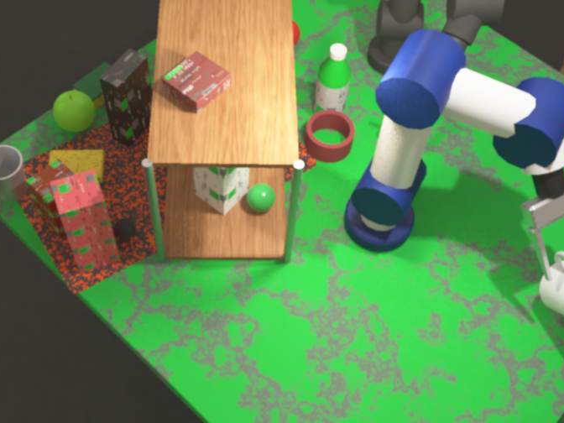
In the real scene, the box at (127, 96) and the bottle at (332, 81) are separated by 0.4 metres, point to point.
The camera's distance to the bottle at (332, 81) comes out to 1.5 metres.
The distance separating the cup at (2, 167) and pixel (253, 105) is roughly 0.5 metres.
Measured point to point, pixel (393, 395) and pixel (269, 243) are 0.3 metres apart.
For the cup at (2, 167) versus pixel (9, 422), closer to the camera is the cup at (2, 167).
